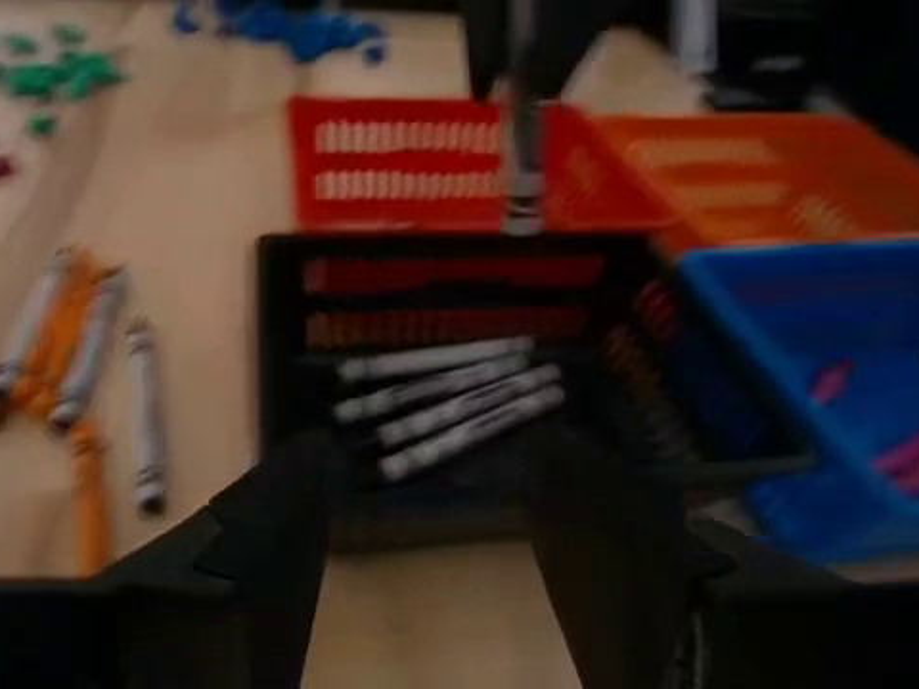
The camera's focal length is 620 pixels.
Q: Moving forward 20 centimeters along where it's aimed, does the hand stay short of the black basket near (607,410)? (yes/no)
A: no
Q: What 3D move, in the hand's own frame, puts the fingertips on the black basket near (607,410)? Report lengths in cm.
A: right: 8.0, then down: 5.2, then forward: 12.8
